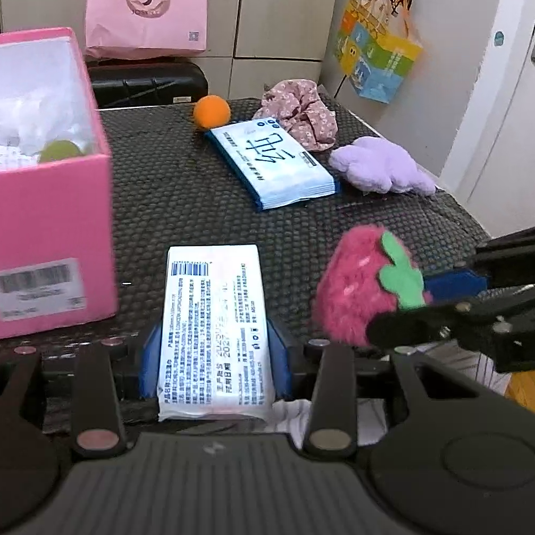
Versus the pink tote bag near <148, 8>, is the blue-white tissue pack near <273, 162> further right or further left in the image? Right
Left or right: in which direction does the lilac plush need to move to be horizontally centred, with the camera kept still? Left
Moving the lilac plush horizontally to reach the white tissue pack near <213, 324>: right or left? Left
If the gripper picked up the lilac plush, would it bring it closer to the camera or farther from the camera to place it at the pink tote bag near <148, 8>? Farther
